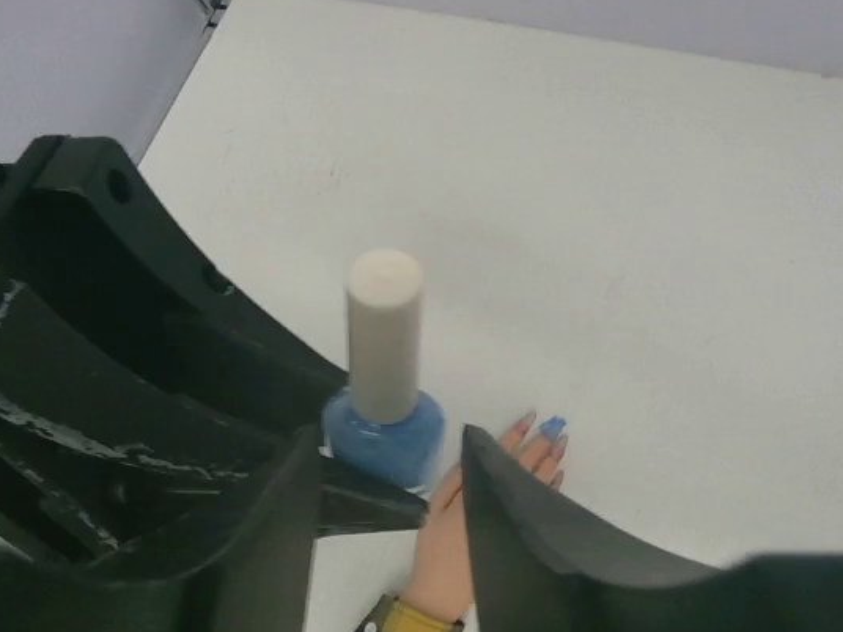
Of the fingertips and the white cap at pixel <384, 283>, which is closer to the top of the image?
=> the white cap at pixel <384, 283>
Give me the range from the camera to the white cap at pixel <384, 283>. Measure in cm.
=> 11.5 cm
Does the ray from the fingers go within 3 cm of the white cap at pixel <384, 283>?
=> no
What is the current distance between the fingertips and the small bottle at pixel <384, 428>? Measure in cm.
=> 0.3 cm
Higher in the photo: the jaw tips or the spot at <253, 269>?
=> the spot at <253, 269>
